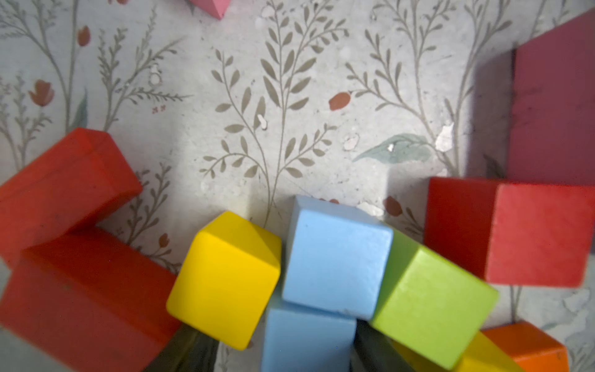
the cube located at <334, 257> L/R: Right.
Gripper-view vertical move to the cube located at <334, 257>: Up.
